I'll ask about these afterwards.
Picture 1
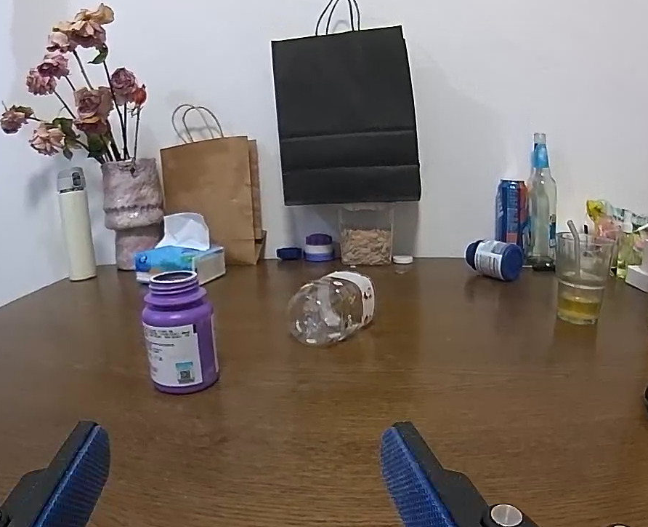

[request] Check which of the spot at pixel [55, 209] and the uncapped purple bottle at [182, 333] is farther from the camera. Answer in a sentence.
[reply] My answer is the spot at pixel [55, 209].
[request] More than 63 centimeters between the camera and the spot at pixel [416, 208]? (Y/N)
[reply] Y.
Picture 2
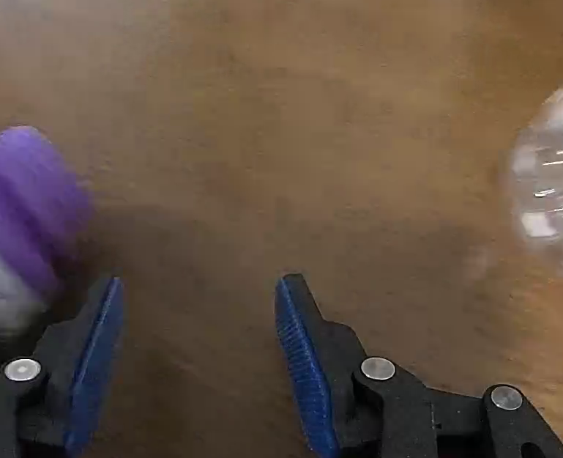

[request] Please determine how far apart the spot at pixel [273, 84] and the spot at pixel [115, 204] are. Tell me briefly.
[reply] 9.6 centimeters
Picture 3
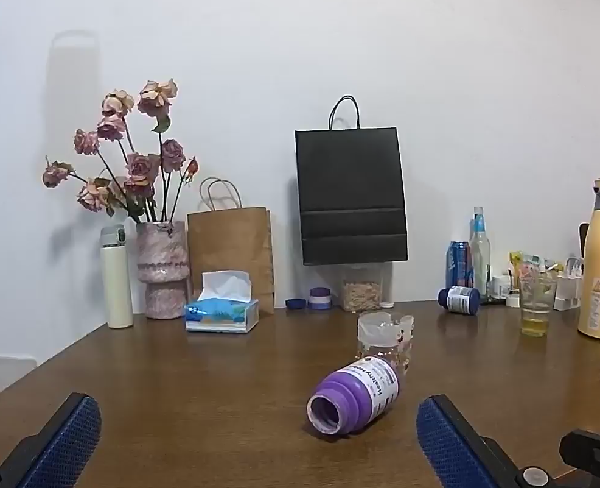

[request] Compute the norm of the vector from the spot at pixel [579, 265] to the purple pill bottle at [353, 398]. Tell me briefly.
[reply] Straight line: 112.6 centimeters.
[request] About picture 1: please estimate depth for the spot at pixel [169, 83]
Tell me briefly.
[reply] Roughly 90.8 centimeters.
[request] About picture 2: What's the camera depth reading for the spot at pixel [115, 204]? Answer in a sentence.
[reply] It's 17.4 centimeters away.
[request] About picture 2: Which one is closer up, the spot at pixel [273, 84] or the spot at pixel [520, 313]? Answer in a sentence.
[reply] The spot at pixel [520, 313] is nearer the lens.
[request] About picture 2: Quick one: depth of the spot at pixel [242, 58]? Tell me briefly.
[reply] Close to 22.7 centimeters.
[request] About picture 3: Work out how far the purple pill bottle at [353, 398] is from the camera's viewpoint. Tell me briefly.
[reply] 32.4 centimeters from the camera.
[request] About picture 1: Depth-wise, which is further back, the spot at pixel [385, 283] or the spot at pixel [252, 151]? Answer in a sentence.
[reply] The spot at pixel [252, 151] sits farther back.
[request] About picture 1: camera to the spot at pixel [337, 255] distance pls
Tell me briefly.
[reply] Looks like 93.4 centimeters.
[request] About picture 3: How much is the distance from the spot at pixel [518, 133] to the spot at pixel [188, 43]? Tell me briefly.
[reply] approx 105.1 centimeters
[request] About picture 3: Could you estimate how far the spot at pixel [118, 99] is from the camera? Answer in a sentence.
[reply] I'd estimate 72.6 centimeters.
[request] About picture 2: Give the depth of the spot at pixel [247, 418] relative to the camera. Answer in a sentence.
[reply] The depth is 12.7 centimeters.
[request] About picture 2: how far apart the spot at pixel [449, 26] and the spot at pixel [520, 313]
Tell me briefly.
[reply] Best guess: 17.8 centimeters.
